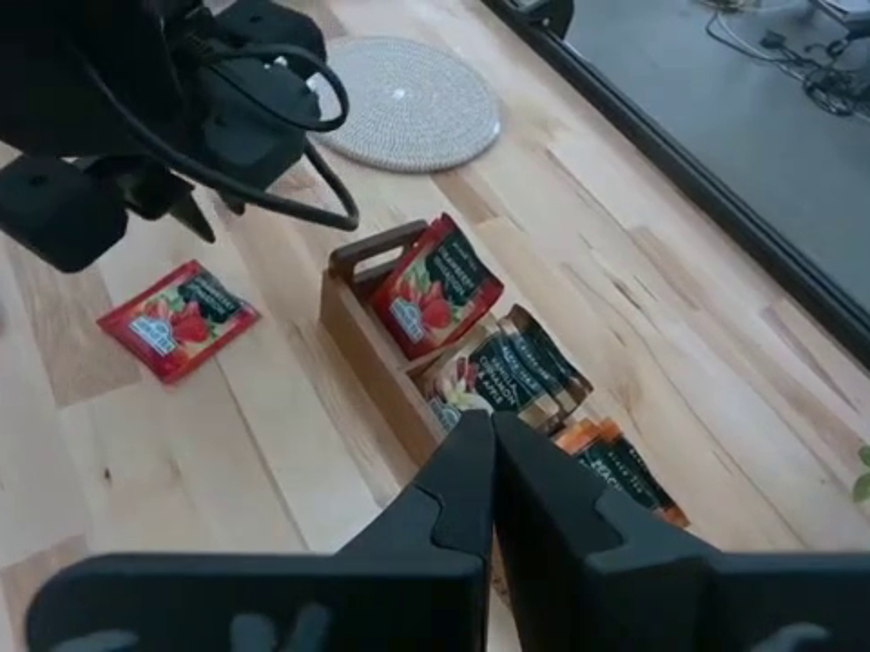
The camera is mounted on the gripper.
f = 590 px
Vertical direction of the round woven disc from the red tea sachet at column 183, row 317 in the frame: up
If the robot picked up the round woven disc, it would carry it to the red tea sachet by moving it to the left in the frame.
